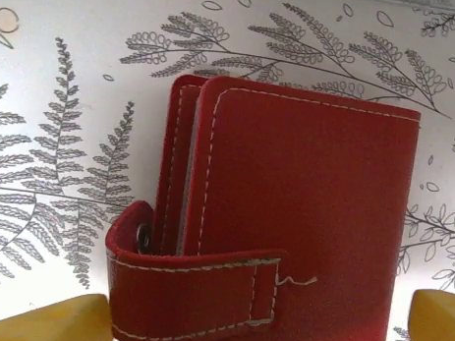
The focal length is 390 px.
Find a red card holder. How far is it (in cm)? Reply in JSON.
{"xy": [252, 287], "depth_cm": 8.5}
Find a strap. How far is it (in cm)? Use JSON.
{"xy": [171, 302], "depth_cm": 7.5}
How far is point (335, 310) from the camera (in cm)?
9.5
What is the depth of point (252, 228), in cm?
8.6
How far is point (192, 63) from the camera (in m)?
0.122
